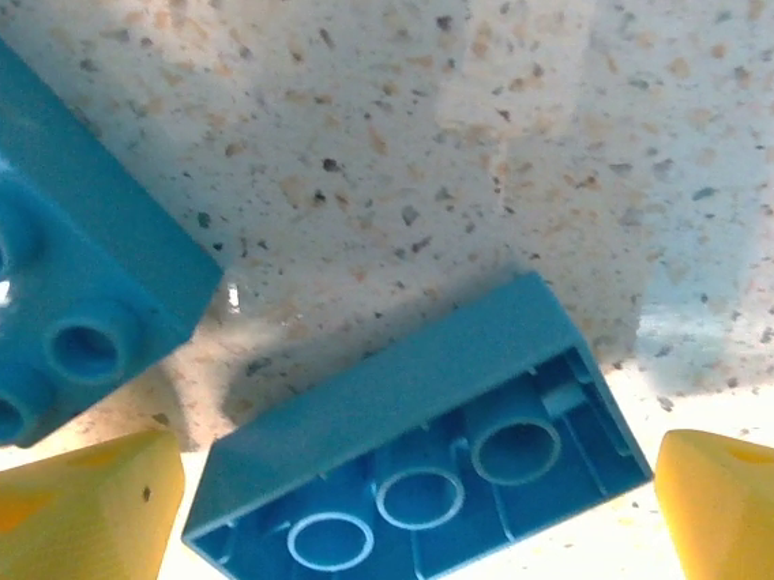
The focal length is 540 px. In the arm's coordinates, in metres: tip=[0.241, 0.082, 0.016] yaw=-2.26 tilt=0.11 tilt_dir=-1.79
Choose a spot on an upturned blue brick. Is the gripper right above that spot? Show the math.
Upturned blue brick: pixel (421, 458)
Where the gripper would land: (417, 456)
Gap right in the picture: about -0.001 m
Gap up in the picture: about 0.009 m
Picture right, in the arm's axes = (cos(yaw), sin(yaw)) = (cos(-2.26), sin(-2.26)) = (-0.636, -0.772)
Picture up, in the arm's axes = (-sin(yaw), cos(yaw)) = (0.772, -0.636)
Move = gap right * picture right + gap up * picture up = -0.001 * (-0.636, -0.772) + 0.009 * (0.772, -0.636) = (0.008, -0.005) m
New position = tip + move = (0.241, 0.082) + (0.008, -0.005) = (0.249, 0.077) m
Length of the move = sqrt(0.008^2 + (-0.005)^2) = 0.009 m
Lined up (within 0.02 m)? 0.009 < 0.02, so yes
